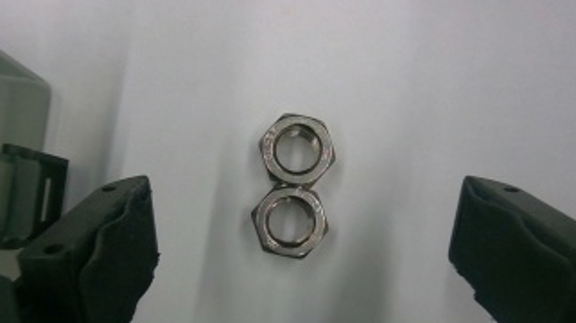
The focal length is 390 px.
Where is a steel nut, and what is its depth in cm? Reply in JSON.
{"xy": [284, 194], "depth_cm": 11.9}
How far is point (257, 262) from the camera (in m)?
0.125
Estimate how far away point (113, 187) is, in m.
0.094
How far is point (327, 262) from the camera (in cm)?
12.5
